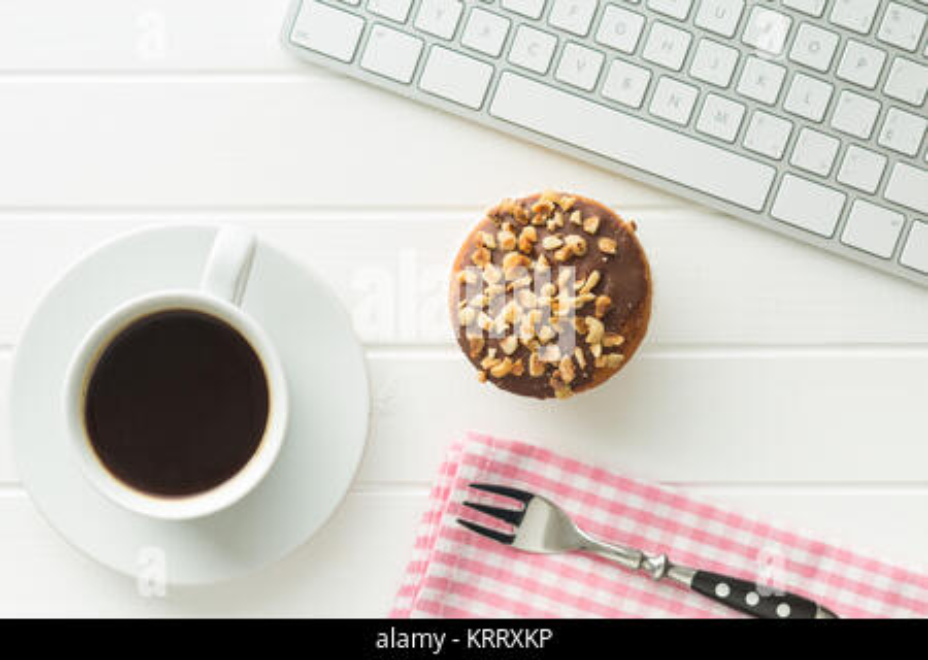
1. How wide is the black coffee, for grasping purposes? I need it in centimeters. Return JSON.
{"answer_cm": 7.1}
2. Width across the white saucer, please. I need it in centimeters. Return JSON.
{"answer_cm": 13.7}
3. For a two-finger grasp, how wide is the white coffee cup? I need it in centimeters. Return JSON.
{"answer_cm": 7.9}
